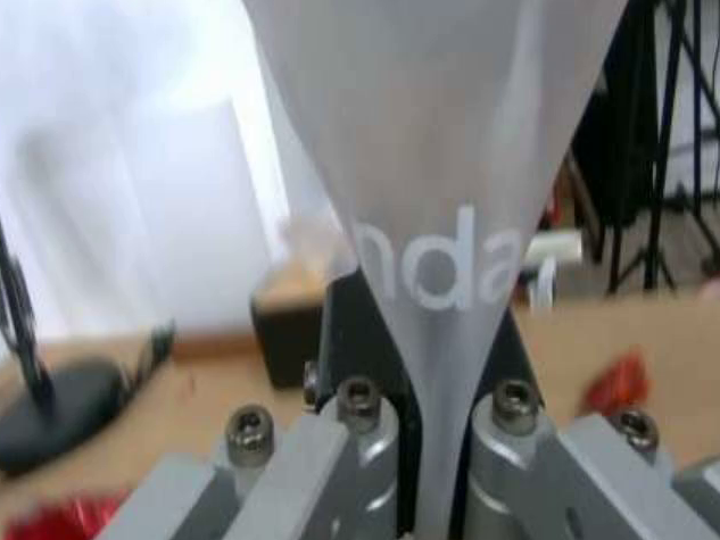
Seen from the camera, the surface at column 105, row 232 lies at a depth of 73.6 cm.
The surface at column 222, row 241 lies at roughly 62.7 cm from the camera.
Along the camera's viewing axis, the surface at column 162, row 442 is 56.5 cm out.
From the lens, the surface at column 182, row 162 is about 59.7 cm away.
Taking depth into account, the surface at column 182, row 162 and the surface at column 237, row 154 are 6.6 cm apart.
